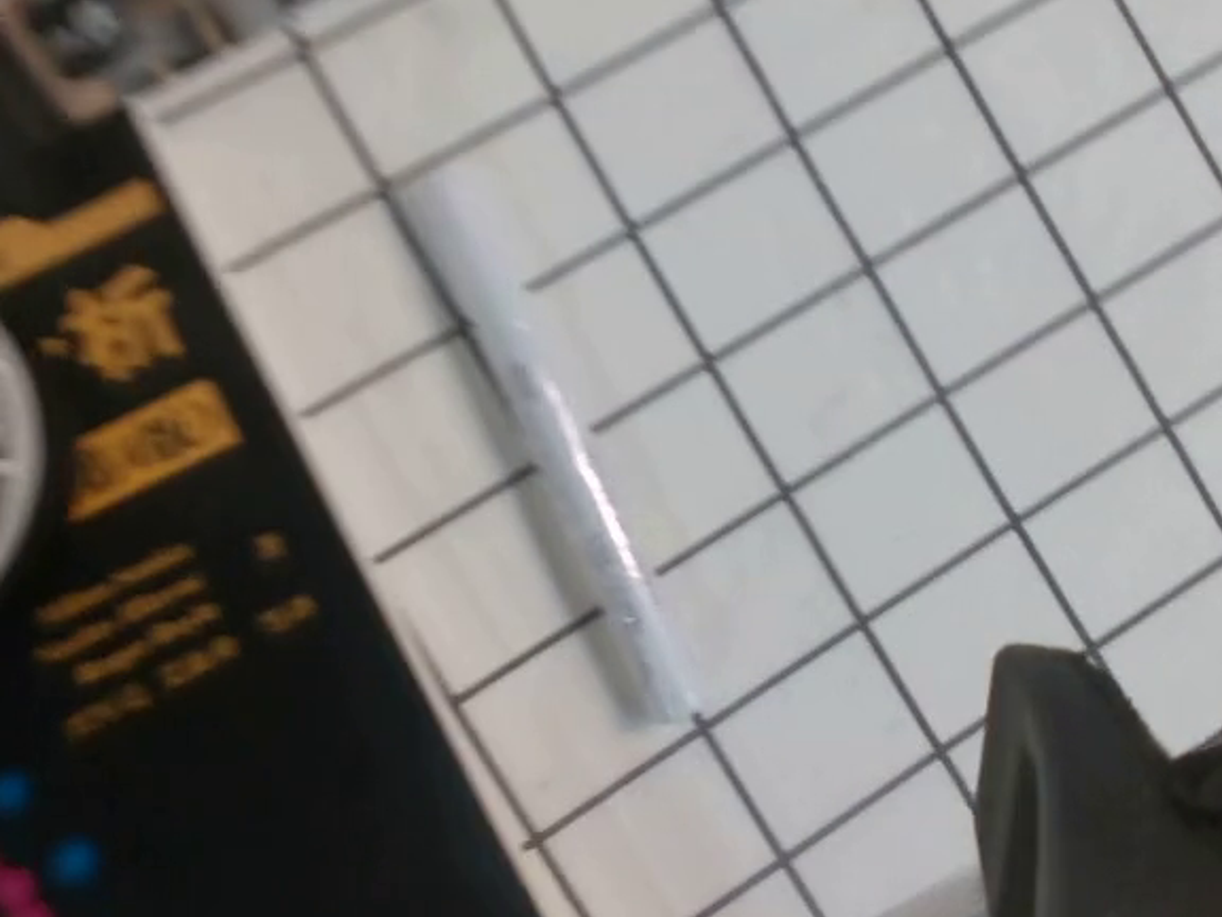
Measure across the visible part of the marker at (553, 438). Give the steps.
Actual span: about 14.4 cm
Edges: (437, 172), (677, 721)
Span in pixels = sqrt((677 - 437)^2 + (721 - 172)^2) = 599 px
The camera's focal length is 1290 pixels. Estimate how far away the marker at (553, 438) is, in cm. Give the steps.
Distance = focal length * actual span / span in pixels = 1290 * 14.4 / 599 = 31.0 cm
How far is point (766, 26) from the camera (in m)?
0.327
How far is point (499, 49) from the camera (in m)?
0.316
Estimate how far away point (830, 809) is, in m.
0.321
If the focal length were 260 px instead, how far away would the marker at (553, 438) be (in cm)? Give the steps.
Distance = focal length * actual span / span in pixels = 260 * 14.4 / 599 = 6.3 cm
